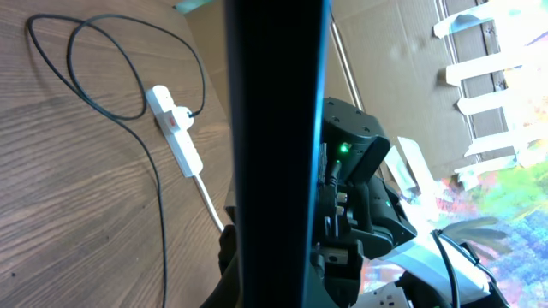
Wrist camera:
Distance of the spot at (360, 130) from the lens, in metres? -> Approx. 0.223 m
Say which is nearer to the lens: the socket located at (175, 127) or the phone located at (274, 127). -> The phone
Please report the distance between the lens and the spot at (193, 103). Answer in metres. -> Approx. 0.776 m
